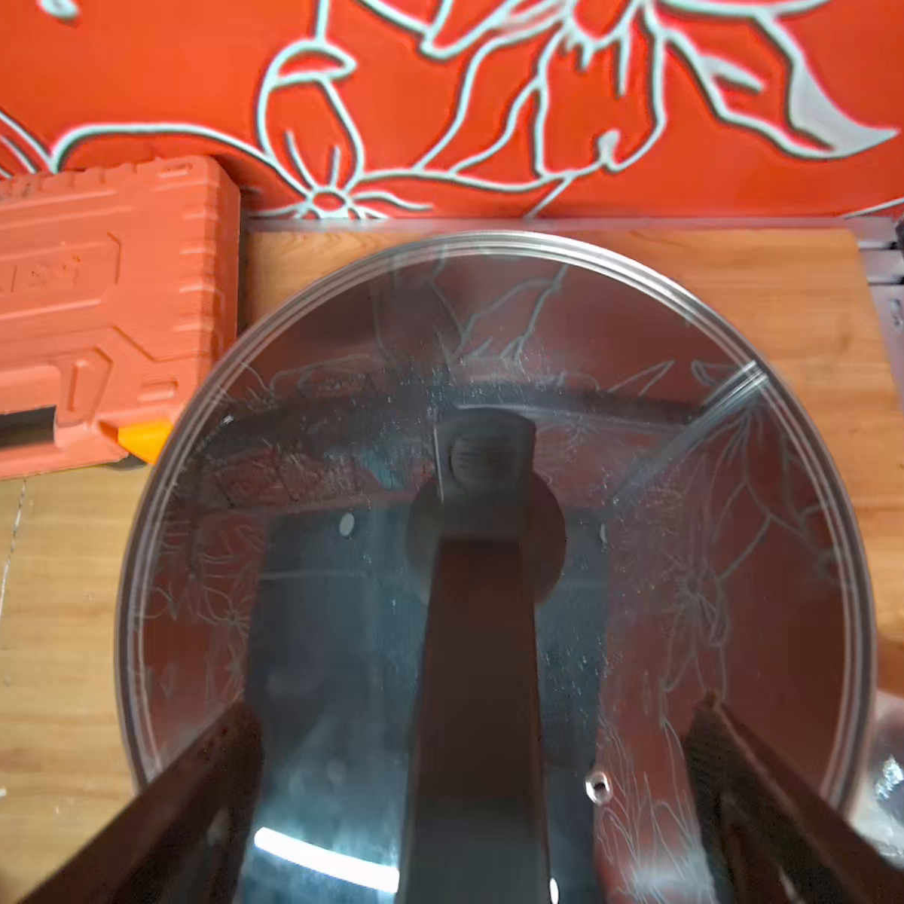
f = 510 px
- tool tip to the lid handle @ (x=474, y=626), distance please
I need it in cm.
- 4.5cm
